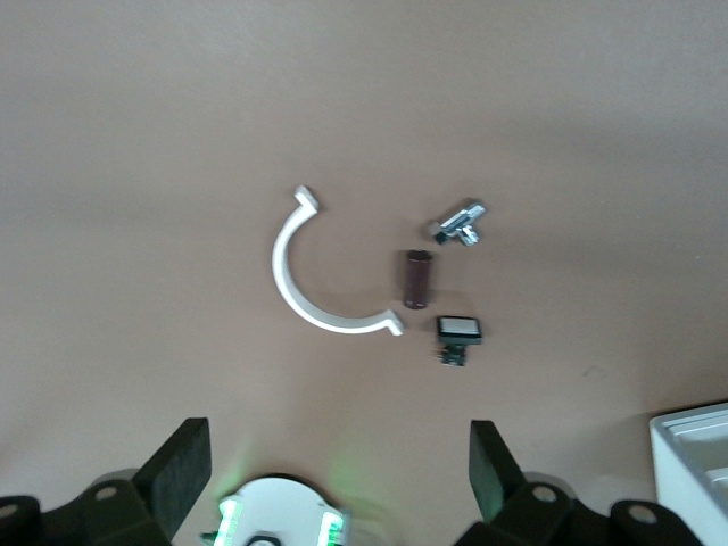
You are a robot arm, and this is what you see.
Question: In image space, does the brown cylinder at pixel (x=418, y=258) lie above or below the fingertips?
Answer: above

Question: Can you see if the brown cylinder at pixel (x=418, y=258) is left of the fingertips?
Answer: nope

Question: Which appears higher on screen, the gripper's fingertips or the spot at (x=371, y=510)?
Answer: the gripper's fingertips

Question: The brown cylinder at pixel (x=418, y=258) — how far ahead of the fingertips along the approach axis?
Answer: 31.5 cm

